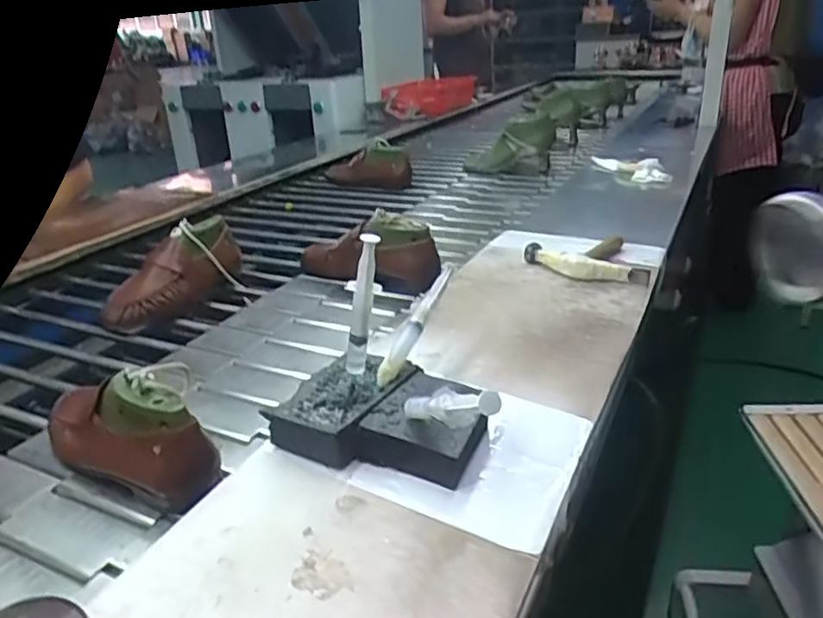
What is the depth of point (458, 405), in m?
0.451
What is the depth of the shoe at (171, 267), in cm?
99.8
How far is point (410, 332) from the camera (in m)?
0.608
